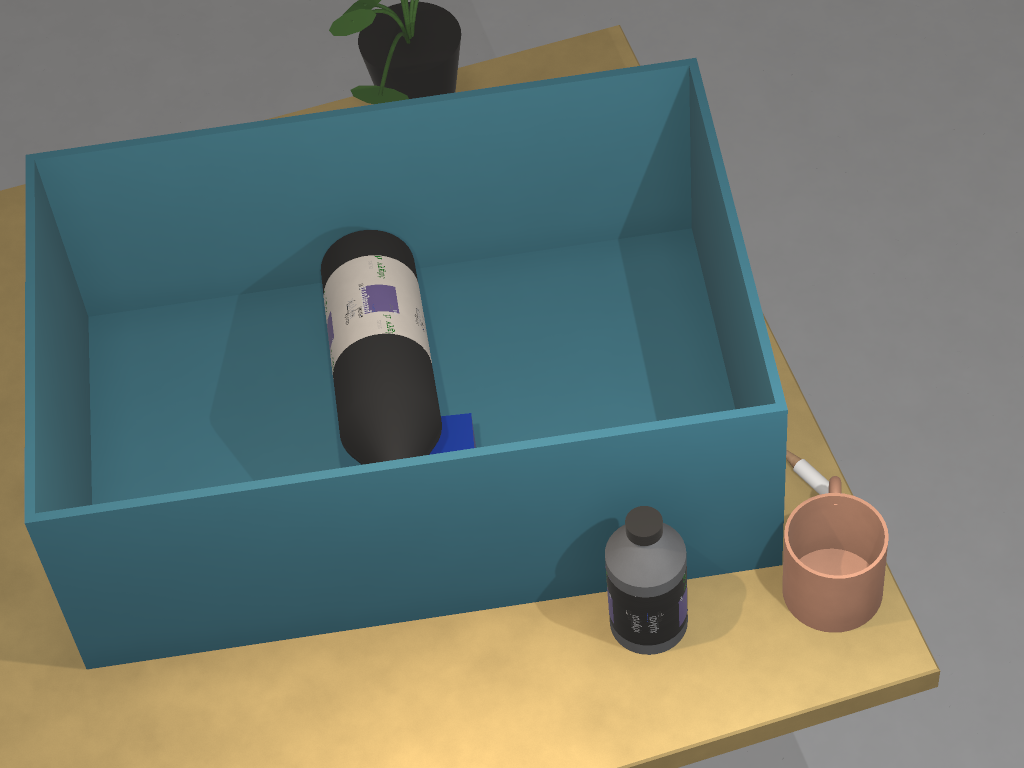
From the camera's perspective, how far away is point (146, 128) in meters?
3.436

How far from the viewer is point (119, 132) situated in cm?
343.5

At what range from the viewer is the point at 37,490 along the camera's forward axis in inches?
71.09

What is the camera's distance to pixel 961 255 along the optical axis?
3168mm

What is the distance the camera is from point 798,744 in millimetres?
2721

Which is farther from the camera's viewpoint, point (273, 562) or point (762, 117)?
point (762, 117)

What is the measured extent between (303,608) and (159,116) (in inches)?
66.10

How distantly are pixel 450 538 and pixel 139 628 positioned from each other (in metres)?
0.275

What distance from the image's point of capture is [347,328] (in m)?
2.012

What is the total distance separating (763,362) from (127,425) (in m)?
0.621

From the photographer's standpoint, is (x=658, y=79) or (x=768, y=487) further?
(x=658, y=79)

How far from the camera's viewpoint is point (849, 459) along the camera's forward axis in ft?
9.743

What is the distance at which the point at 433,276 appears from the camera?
7.180 feet

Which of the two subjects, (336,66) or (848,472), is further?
(336,66)

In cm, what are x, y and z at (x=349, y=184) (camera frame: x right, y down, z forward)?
(-14.8, -18.2, 209.4)

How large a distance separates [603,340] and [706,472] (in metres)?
0.313

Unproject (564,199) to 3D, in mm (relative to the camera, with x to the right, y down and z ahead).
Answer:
(49, -173, 2147)
